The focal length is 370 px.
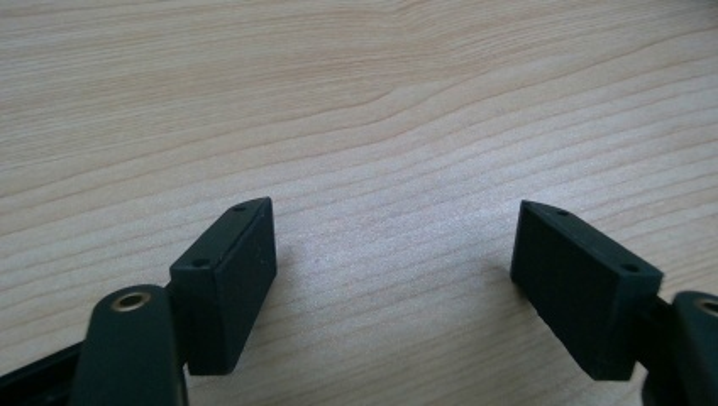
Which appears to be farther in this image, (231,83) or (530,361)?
(231,83)

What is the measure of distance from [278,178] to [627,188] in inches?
4.58

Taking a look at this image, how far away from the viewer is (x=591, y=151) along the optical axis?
12.9 cm

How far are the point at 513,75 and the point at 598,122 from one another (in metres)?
0.036

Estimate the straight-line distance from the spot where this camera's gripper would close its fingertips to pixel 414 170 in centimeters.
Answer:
2.3

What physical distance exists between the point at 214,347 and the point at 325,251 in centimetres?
4.9

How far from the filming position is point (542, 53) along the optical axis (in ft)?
0.502

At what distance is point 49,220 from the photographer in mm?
114

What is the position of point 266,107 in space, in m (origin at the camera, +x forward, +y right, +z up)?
(0.137, -0.034, 0.036)

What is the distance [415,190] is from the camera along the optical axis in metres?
0.121

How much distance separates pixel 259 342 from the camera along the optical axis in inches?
3.86

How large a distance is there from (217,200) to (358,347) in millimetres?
64

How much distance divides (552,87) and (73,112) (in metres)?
0.184

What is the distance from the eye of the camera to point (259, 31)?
0.159 m

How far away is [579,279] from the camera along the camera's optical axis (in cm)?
7.0

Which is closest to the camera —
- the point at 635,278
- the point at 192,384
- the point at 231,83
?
the point at 635,278

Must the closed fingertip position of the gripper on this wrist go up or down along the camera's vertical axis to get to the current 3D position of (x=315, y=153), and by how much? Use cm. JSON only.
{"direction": "up", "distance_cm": 2.4}

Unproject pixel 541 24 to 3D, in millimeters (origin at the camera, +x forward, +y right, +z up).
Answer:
(162, 82, 79)

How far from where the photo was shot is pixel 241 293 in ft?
0.237

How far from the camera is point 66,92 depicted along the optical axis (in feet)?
0.462

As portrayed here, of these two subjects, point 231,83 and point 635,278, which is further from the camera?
point 231,83

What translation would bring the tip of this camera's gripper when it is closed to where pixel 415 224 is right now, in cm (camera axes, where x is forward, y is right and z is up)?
(0.3, 0.8, 0.0)

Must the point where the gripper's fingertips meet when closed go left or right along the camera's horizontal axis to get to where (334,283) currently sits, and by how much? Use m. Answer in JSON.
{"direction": "left", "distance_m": 0.017}

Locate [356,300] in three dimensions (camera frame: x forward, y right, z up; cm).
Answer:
(10.4, 0.0, -2.8)

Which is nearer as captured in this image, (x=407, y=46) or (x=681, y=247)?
(x=681, y=247)

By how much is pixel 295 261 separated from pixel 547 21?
15.3 cm

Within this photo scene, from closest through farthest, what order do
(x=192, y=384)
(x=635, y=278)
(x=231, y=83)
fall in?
1. (x=635, y=278)
2. (x=192, y=384)
3. (x=231, y=83)
